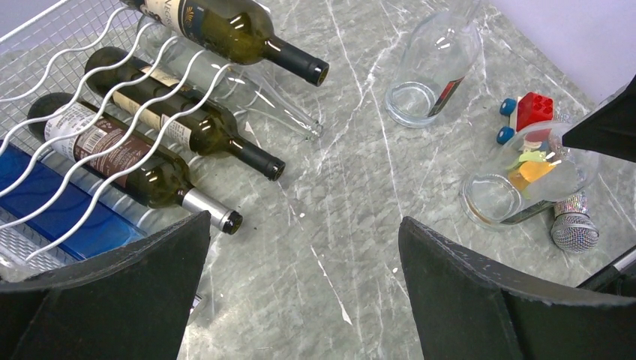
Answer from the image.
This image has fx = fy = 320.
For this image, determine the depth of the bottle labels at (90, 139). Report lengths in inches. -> Around 14.7 in.
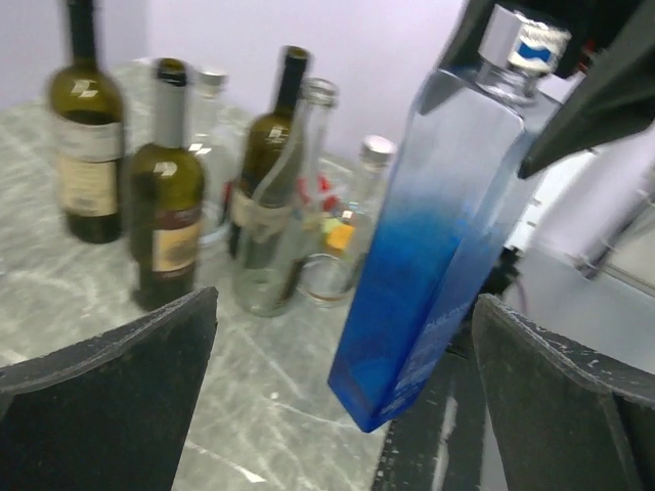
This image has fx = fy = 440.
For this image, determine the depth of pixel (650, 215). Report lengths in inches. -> Around 28.2 in.
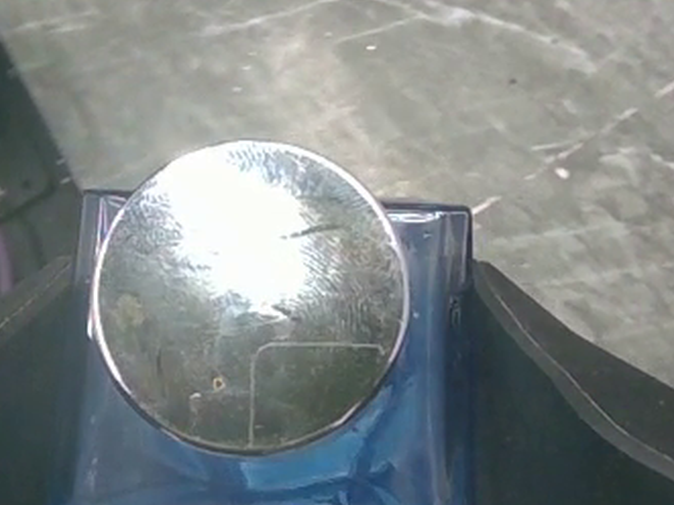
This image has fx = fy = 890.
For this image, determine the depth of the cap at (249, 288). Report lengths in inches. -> Around 3.7 in.
